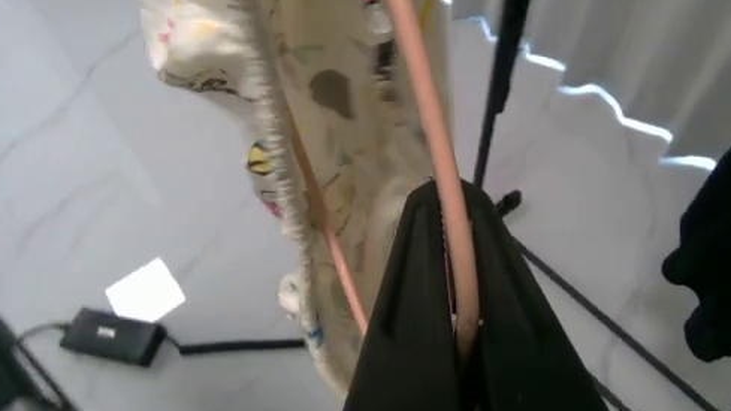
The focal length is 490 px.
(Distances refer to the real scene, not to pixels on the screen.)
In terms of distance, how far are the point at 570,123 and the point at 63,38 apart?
1.772 m

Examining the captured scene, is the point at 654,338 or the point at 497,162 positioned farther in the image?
the point at 497,162

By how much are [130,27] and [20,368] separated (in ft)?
5.578

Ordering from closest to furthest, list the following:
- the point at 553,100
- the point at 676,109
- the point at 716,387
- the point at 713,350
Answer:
1. the point at 713,350
2. the point at 716,387
3. the point at 676,109
4. the point at 553,100

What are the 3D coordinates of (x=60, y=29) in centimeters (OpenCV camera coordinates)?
(-109.4, -63.6, 180.6)

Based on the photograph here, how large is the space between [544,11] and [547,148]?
435 mm

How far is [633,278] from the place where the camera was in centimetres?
117.6

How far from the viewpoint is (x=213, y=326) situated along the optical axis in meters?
1.166

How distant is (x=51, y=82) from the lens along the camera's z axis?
165.4 centimetres

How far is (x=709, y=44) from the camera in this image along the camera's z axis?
1.137 metres

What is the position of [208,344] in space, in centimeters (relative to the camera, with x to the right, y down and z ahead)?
(-36.0, 32.2, 114.2)

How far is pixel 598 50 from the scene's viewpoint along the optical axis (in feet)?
4.626

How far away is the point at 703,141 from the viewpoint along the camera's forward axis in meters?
1.295

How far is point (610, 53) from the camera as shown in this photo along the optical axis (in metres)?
1.393

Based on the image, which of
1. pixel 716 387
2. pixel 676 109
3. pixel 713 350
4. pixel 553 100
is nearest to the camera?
pixel 713 350

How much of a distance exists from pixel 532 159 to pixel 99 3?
168.3 cm

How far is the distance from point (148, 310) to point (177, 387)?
8.25 inches

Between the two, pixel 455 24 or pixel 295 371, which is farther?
pixel 455 24

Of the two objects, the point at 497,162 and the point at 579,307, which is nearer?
the point at 579,307

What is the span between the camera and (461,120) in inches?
59.55

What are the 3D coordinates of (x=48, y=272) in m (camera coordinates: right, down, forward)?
(-0.798, 0.171, 1.271)

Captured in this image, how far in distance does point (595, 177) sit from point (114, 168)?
55.32 inches

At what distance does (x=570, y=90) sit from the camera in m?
1.552
